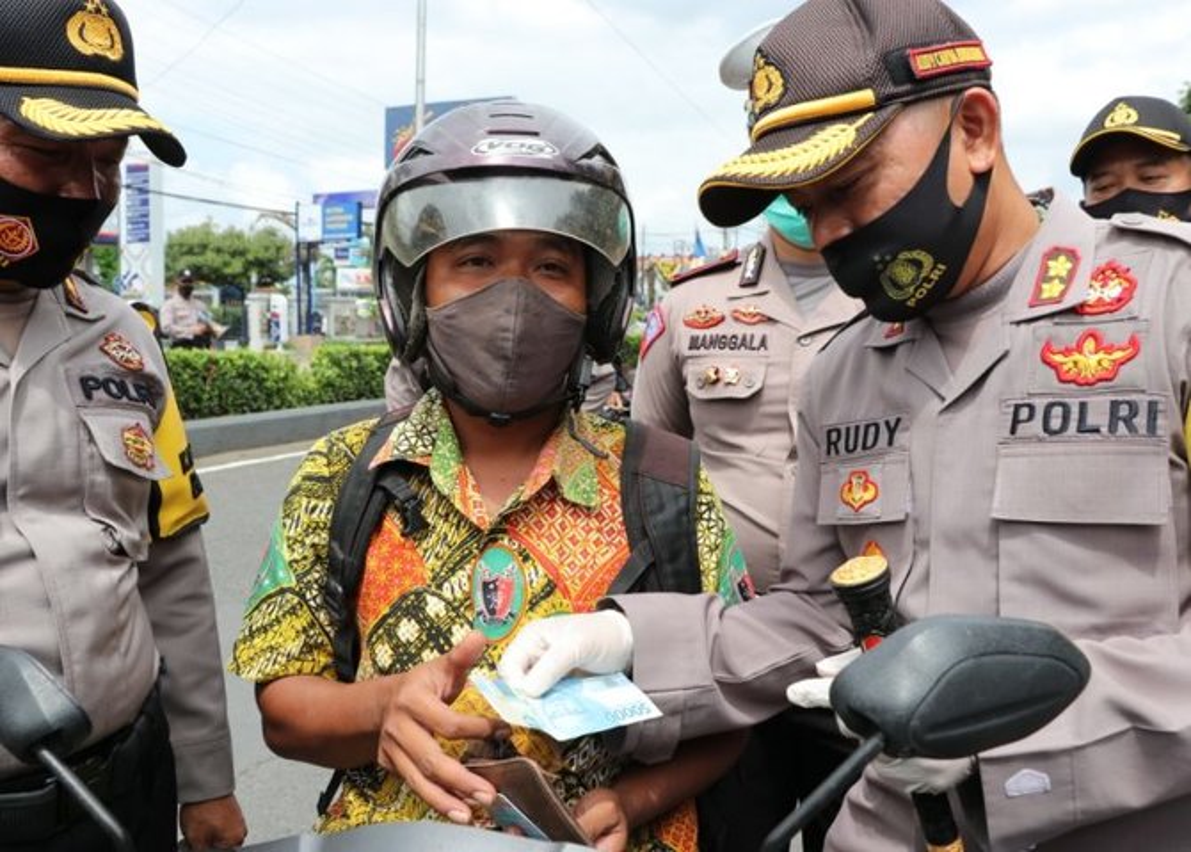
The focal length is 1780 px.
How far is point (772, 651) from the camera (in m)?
1.573
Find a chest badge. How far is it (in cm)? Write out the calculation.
Location: (1090, 358)
Opposite edges: (1044, 363), (1140, 351)
Span in the image = sqrt((1140 - 1044)^2 + (363 - 351)^2) = 97 px
Physical span ≈ 7.9 cm
Distance from the camera = focal length * physical span / span in the image = 1780 * 7.9 / 97 = 145.0 cm
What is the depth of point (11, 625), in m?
1.667
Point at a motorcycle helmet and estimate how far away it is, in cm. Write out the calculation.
Location: (503, 196)
Opposite edges: (377, 212), (631, 208)
Span in the image = sqrt((631 - 377)^2 + (212 - 208)^2) = 254 px
Physical span ≈ 23.7 cm
Distance from the camera = focal length * physical span / span in the image = 1780 * 23.7 / 254 = 166.1 cm
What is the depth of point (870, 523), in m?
1.573
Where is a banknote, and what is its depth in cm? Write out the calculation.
Location: (569, 705)
Opposite edges: (487, 701), (660, 710)
Span in the image = sqrt((660 - 487)^2 + (710 - 701)^2) = 173 px
Physical span ≈ 13.8 cm
Distance from the camera = focal length * physical span / span in the image = 1780 * 13.8 / 173 = 142.0 cm
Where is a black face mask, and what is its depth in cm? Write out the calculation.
Location: (911, 246)
Opposite edges: (863, 299), (989, 169)
Span in the image = sqrt((989 - 863)^2 + (299 - 169)^2) = 181 px
Physical span ≈ 15.7 cm
Distance from the camera = focal length * physical span / span in the image = 1780 * 15.7 / 181 = 154.4 cm
